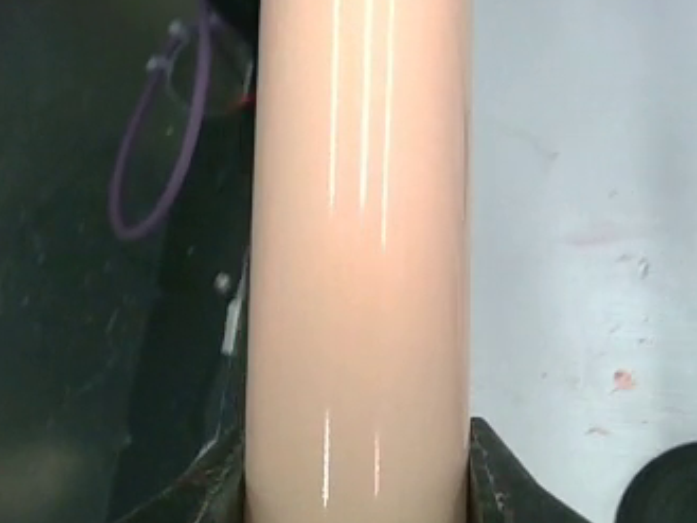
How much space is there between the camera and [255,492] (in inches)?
4.25

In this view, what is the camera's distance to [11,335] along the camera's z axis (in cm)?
58.1

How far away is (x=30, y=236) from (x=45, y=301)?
57 mm

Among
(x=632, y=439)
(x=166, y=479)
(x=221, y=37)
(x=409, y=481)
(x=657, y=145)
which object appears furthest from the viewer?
(x=221, y=37)

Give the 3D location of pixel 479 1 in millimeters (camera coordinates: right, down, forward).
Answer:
(98, -193, 630)

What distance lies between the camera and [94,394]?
1.795 feet

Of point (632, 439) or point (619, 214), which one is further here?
point (619, 214)

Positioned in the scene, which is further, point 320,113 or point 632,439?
point 632,439

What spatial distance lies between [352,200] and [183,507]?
44 millimetres

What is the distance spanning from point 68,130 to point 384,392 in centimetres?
59.9

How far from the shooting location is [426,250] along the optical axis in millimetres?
111

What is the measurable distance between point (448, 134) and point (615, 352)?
1.326 ft

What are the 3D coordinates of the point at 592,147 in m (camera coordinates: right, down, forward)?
(0.163, -0.076, 0.554)

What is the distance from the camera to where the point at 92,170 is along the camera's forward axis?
630mm

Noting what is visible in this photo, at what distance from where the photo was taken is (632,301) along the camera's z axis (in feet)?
1.638

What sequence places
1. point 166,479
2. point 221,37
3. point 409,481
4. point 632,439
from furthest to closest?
point 221,37, point 166,479, point 632,439, point 409,481

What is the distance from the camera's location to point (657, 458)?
448 mm

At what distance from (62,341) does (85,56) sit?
0.802 ft

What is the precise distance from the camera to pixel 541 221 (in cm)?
53.7

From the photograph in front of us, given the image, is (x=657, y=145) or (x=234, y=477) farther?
(x=657, y=145)

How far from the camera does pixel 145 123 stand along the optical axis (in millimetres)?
638

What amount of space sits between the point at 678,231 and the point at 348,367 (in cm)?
45.9

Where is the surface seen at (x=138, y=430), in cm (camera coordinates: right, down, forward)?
(-13.2, 10.8, 52.8)
